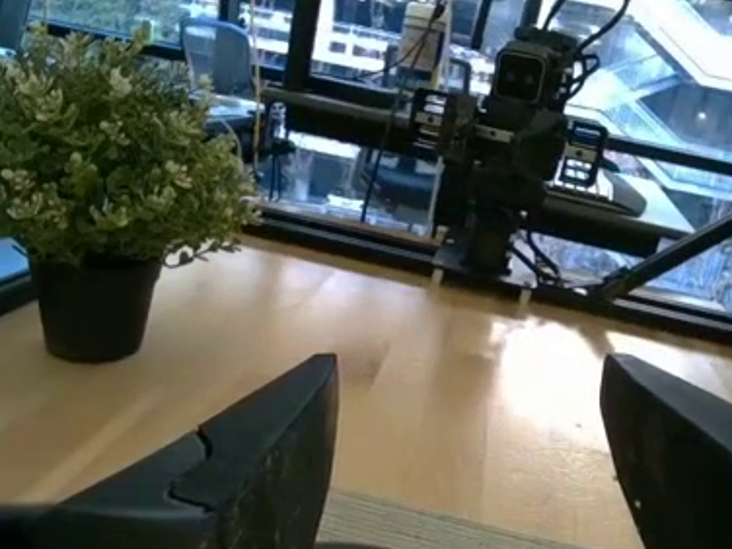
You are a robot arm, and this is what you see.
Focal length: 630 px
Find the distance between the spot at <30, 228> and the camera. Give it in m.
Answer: 0.375
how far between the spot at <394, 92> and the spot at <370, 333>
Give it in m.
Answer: 0.658
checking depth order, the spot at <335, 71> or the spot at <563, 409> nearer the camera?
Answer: spot at <563, 409>
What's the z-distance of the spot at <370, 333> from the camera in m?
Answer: 0.590
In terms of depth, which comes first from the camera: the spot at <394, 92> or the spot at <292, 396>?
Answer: spot at <292, 396>
